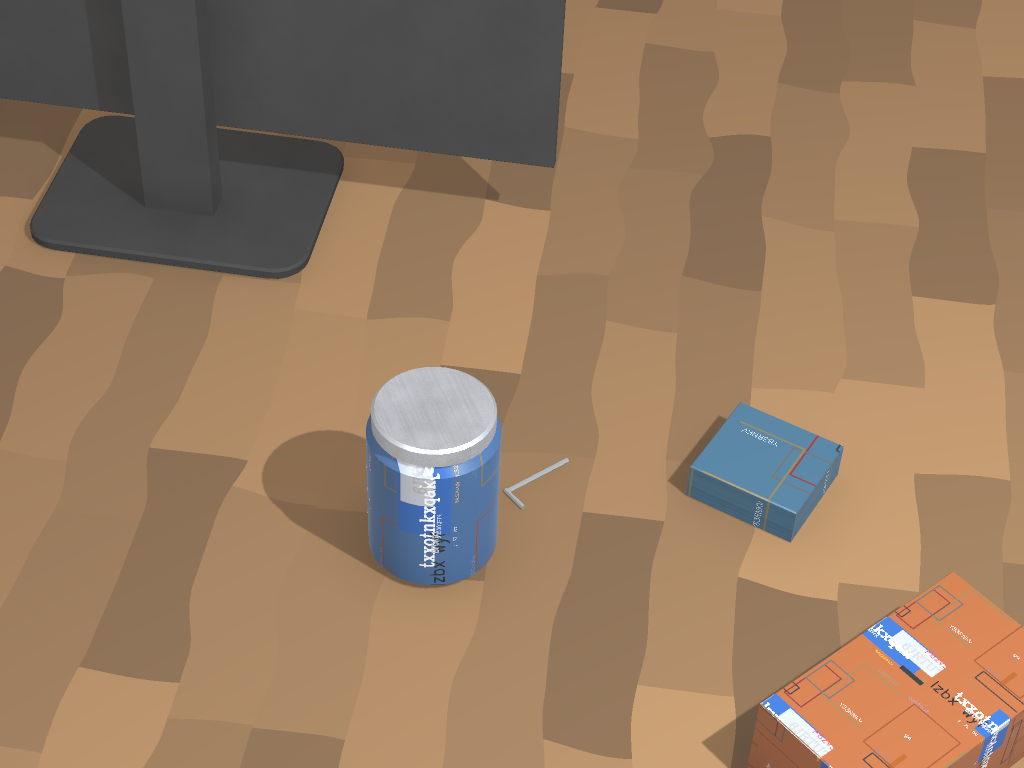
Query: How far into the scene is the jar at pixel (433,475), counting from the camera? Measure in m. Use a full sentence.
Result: In camera coordinates, the jar at pixel (433,475) has a depth of 1.19 meters.
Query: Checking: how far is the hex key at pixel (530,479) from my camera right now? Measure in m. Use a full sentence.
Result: The estimated depth of the hex key at pixel (530,479) from the camera is 1.33 meters.
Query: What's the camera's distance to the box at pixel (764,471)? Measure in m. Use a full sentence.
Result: Along the camera's viewing axis, the box at pixel (764,471) is 1.31 meters out.
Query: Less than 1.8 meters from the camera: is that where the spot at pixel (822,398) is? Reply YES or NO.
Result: YES.
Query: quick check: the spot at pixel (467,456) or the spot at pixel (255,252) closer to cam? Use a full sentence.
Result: The spot at pixel (467,456) and the spot at pixel (255,252) differ in depth, and the closer of them is the spot at pixel (467,456).
